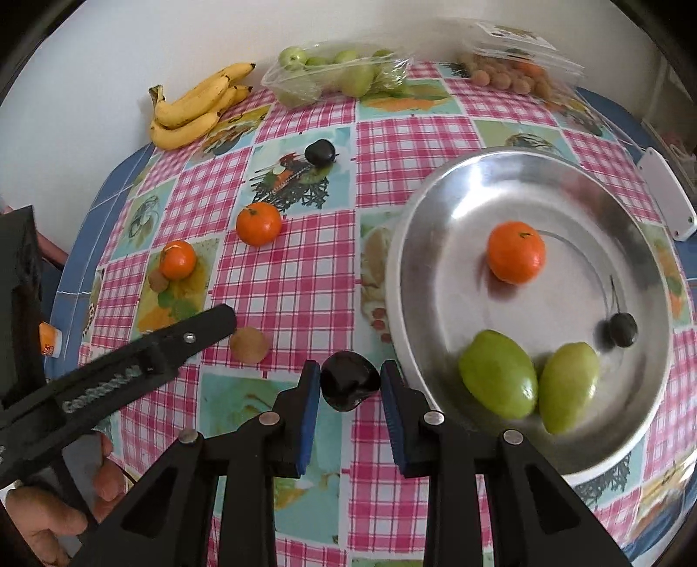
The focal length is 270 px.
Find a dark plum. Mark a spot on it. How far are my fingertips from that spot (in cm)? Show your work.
Where the fingertips would meet: pixel (349, 373), depth ~ 12.9 cm
Dark plum: pixel (348, 380), depth ~ 12.0 cm
Ahead = object depth - fingertip depth = 12.0 - 12.9 = -0.9 cm
Right of the fingertips ~ 0.0 cm
Down from the fingertips ~ 0.1 cm
Straight-line distance = sqrt(ahead**2 + right**2 + down**2) = sqrt((-0.9)**2 + 0.0**2 + 0.1**2) = 0.9 cm
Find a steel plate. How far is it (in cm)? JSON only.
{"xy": [414, 261], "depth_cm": 15.6}
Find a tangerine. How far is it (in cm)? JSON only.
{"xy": [515, 252], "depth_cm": 13.3}
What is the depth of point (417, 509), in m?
0.122
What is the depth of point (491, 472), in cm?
6.3
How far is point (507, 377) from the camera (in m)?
0.114
